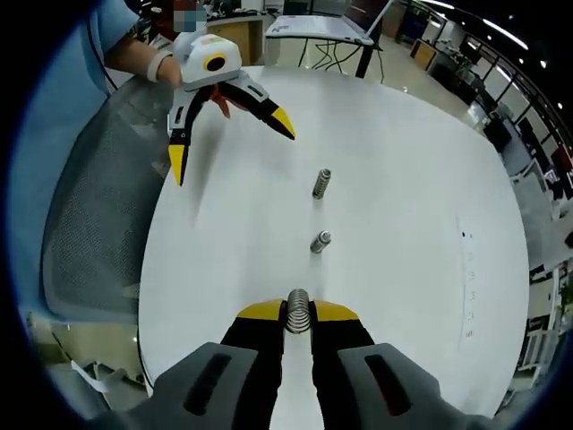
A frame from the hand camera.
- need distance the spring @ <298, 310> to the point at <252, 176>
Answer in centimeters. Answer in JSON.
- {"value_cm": 22.3}
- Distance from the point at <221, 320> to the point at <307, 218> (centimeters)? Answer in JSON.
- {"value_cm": 18.1}
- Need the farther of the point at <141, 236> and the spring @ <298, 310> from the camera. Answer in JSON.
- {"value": "point at <141, 236>"}
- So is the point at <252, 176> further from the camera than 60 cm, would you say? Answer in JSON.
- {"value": false}
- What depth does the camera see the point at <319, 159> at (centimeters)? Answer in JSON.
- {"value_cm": 30.1}
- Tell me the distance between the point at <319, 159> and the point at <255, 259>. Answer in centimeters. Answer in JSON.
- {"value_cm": 18.6}
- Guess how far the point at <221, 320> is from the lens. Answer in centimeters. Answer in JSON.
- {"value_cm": 20.5}
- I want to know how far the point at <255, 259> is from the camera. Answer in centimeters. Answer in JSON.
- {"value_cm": 23.8}
